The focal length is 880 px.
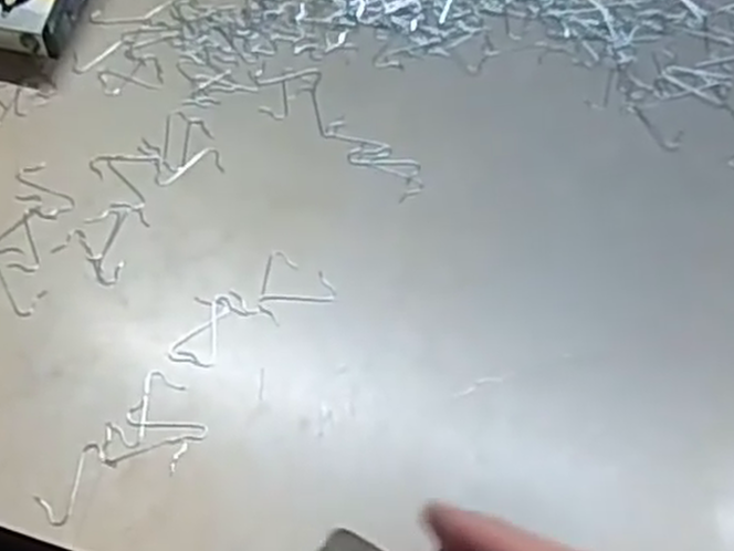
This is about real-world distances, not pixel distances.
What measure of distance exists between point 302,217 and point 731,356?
0.646 feet

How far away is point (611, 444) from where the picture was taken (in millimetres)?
383

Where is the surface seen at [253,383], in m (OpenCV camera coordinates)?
(-0.050, 0.046, 0.373)

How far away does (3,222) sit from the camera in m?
0.400

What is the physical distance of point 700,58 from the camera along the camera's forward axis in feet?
1.649

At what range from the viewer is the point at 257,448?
0.359m

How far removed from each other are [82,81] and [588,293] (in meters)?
0.276

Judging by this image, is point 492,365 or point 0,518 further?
point 492,365

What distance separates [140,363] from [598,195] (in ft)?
0.768

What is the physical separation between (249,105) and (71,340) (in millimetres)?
158

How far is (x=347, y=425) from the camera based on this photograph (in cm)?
36.9

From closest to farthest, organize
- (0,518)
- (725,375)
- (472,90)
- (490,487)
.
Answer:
(0,518) < (490,487) < (725,375) < (472,90)

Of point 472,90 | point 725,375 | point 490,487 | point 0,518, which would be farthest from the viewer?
point 472,90

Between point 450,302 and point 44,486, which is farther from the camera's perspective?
point 450,302

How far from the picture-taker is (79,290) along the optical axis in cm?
38.7

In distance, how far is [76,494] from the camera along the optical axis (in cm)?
34.0

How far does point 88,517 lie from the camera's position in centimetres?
33.6

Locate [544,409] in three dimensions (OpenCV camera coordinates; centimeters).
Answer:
(7.2, 5.6, 38.7)

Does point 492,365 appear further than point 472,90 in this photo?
No

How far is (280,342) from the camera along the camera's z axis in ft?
1.267

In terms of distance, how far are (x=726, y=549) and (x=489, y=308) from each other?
0.130 metres

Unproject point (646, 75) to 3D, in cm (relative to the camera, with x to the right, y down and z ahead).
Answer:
(14.2, -10.5, 49.4)

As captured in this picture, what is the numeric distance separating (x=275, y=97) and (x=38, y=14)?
0.130 meters
